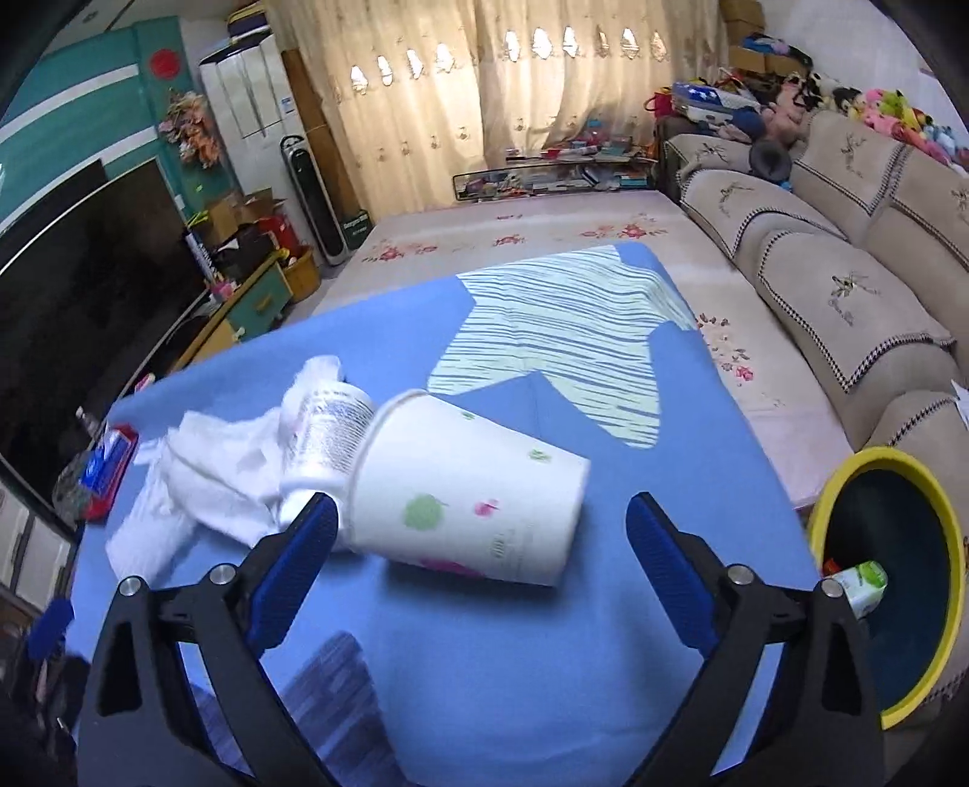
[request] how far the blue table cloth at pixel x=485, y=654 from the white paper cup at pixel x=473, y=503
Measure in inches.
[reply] 2.8 in.
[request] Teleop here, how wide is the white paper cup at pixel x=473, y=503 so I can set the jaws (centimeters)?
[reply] 6.3 cm.
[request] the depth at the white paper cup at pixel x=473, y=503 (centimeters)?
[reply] 12.7 cm.
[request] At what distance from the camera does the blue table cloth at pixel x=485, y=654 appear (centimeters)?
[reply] 13.0 cm.
